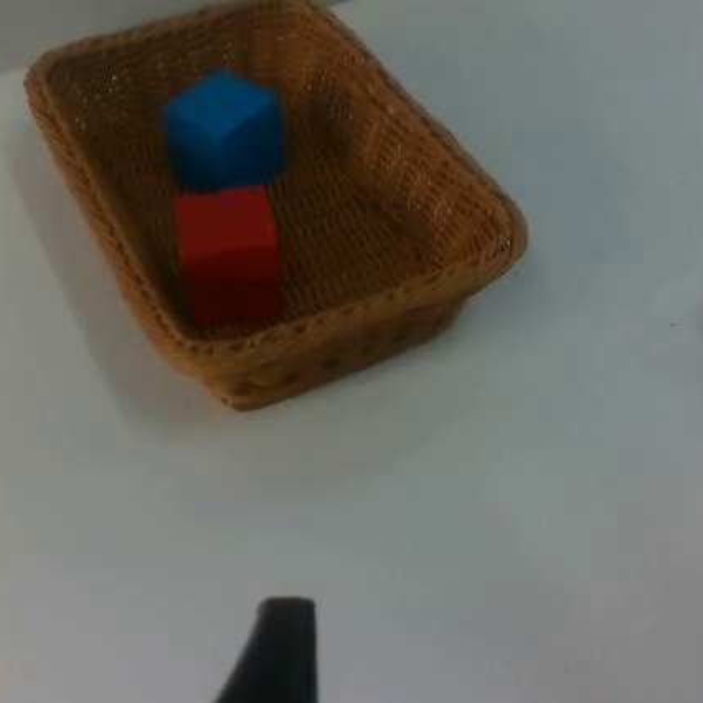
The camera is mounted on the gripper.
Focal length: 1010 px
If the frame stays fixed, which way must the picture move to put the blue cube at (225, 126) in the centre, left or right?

right

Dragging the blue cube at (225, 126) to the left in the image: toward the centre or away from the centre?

away from the centre

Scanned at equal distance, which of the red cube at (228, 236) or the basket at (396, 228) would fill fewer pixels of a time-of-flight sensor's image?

the red cube

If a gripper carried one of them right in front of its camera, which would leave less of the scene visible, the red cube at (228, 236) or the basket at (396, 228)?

the basket

